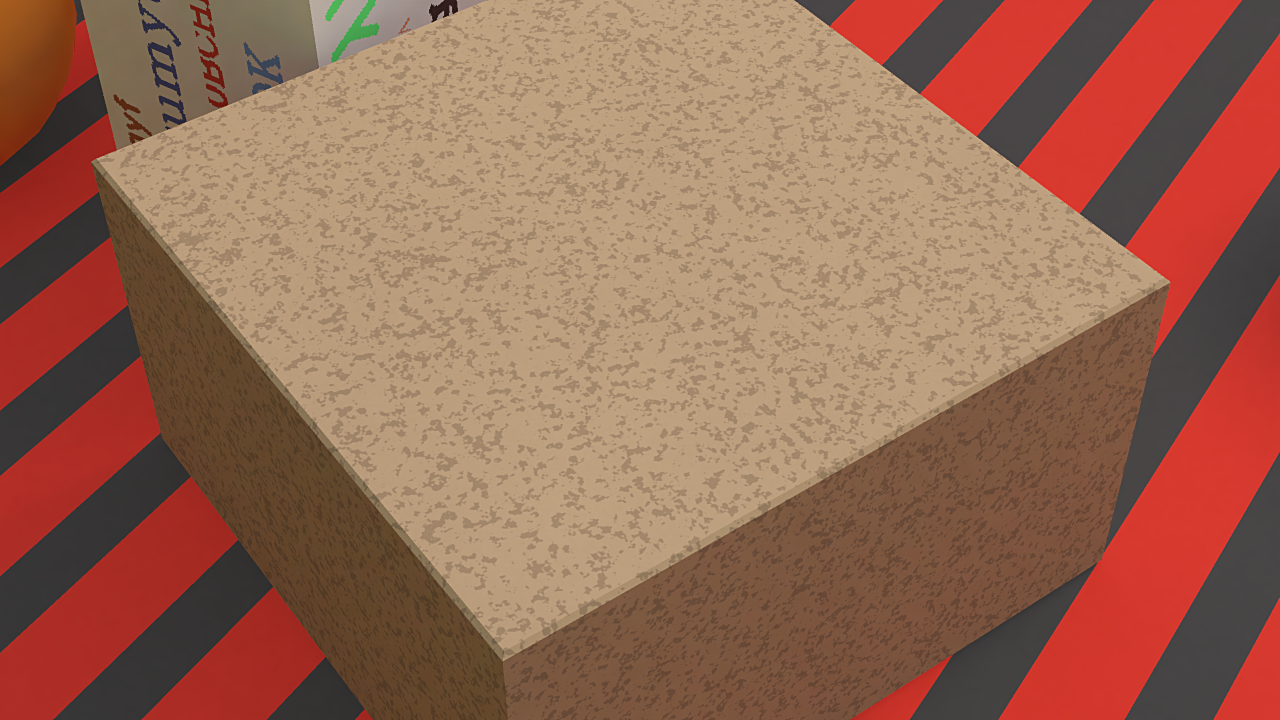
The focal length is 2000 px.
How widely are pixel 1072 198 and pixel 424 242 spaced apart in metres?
0.177

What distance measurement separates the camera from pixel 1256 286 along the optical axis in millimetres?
425

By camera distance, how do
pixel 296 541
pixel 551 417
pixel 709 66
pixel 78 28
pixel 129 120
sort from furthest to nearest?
pixel 78 28, pixel 129 120, pixel 709 66, pixel 296 541, pixel 551 417

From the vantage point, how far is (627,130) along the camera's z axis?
34.9 cm

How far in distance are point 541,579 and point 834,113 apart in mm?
115

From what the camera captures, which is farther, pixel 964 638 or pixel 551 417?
pixel 964 638

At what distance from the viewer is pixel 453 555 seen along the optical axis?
0.925ft

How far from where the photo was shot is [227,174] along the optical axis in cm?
34.1

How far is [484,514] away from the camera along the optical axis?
0.287 metres

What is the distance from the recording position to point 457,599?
0.908 ft

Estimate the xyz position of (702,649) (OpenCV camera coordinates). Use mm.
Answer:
(9, 43, 301)

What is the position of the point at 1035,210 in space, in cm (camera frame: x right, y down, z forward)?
(6.6, -2.5, 33.3)

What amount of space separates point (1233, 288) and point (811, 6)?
13.3cm

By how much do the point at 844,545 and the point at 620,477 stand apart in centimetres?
4.0

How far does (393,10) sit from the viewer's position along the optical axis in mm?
382

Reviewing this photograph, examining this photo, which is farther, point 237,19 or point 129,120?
point 129,120

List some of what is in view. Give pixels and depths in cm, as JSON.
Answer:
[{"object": "box", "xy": [630, 362], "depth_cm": 30.9}]

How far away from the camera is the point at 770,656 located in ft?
1.035
